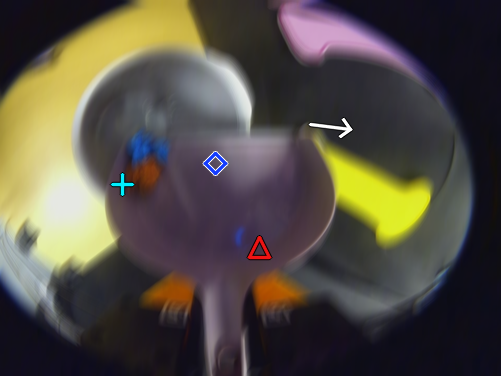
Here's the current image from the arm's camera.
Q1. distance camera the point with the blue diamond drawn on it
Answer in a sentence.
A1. I'd estimate 0.171 m.

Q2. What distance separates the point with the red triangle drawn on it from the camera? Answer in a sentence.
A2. It's 0.151 m away.

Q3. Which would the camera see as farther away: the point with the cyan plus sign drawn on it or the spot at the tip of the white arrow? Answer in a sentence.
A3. The spot at the tip of the white arrow, it's more distant.

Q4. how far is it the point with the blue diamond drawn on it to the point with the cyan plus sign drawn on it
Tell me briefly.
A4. Looks like 0.100 m.

